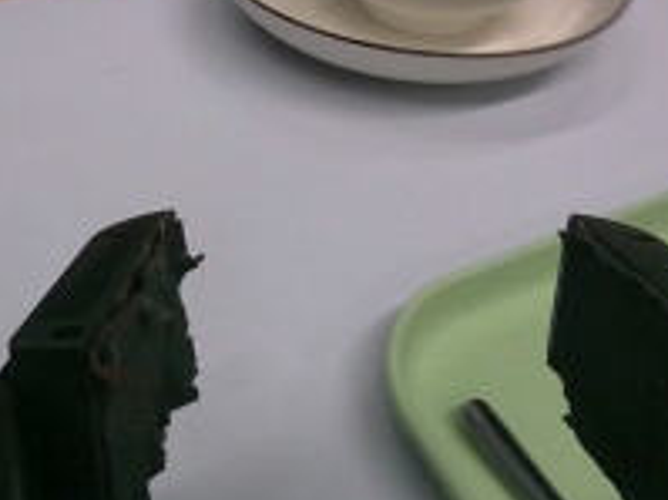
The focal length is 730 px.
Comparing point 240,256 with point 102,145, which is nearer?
point 240,256

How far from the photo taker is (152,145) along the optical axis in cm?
26.1

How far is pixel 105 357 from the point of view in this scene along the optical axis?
2.90 inches

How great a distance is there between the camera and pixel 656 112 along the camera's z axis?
0.974 ft

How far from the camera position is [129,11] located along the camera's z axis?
1.058 feet

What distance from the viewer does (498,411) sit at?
0.191 metres

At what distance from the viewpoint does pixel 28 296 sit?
0.689 feet

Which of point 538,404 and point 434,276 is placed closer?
point 538,404

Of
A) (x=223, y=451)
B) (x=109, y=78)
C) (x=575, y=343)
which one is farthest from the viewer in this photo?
(x=109, y=78)

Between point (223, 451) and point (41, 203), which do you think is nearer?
point (223, 451)

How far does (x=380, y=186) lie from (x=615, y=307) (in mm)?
168

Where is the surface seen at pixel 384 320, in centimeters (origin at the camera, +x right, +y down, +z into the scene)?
(1.4, 2.0, 21.4)

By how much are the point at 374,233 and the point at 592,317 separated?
14.5cm

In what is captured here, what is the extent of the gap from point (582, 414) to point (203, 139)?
19.6cm

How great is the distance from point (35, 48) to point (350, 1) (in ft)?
0.450

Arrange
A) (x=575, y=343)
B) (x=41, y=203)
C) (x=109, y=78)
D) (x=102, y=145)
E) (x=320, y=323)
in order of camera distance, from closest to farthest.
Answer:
(x=575, y=343) → (x=320, y=323) → (x=41, y=203) → (x=102, y=145) → (x=109, y=78)

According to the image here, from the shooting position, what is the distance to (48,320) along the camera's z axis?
2.94 inches

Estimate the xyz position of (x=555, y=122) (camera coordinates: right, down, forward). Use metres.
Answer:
(0.086, -0.050, 0.287)

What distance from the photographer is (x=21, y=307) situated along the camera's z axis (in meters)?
0.207

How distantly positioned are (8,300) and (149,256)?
0.453 feet

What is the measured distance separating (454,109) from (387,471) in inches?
6.18

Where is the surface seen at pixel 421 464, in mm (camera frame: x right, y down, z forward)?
(22, 54, 184)

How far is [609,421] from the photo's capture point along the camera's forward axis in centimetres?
9.2
